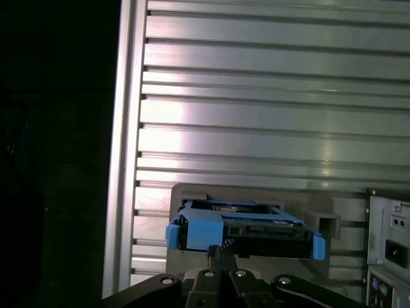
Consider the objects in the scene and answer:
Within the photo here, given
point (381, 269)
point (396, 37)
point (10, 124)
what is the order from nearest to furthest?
point (381, 269) → point (396, 37) → point (10, 124)

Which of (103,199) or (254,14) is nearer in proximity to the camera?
(254,14)

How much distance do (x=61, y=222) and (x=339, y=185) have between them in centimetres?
118.8

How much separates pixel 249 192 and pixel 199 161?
0.08 m

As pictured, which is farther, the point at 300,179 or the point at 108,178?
the point at 108,178

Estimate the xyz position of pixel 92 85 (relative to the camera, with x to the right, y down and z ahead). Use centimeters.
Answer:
(-51.2, -33.2, 115.8)

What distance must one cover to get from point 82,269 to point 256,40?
3.968ft

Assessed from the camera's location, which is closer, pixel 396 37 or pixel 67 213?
pixel 396 37

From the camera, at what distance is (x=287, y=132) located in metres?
0.35

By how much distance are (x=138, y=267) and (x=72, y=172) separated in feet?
3.15

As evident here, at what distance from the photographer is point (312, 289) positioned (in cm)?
10.0

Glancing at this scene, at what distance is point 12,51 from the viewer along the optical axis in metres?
1.18

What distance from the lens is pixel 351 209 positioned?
1.130 feet

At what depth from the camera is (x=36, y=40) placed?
1.18 m

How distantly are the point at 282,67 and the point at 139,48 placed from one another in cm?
20.0

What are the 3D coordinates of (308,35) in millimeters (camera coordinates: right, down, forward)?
(144, -169, 349)

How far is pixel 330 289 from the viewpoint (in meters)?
0.34

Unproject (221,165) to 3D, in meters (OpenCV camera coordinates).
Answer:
(0.023, 0.011, 0.348)

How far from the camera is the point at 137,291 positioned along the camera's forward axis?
0.10m

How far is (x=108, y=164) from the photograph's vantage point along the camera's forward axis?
114.5 centimetres

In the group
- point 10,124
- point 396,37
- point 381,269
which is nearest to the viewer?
point 381,269

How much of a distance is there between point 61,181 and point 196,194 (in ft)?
3.44

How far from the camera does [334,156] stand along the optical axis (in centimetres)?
34.6
